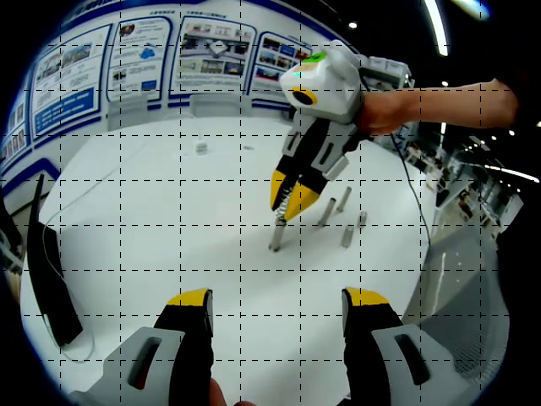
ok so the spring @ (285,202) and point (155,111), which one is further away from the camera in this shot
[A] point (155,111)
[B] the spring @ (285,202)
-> A
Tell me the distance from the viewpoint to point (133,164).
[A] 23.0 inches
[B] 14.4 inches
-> B
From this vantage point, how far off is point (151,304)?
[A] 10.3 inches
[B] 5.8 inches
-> B
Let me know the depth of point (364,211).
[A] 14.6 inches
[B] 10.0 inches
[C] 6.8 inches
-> A
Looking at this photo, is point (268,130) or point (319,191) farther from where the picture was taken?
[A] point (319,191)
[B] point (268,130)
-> B
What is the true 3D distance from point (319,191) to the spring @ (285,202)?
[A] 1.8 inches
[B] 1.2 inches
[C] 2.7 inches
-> A
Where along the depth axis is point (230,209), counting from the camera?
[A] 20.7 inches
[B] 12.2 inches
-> B
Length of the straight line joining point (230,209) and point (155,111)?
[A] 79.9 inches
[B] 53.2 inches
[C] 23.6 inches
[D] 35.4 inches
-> A
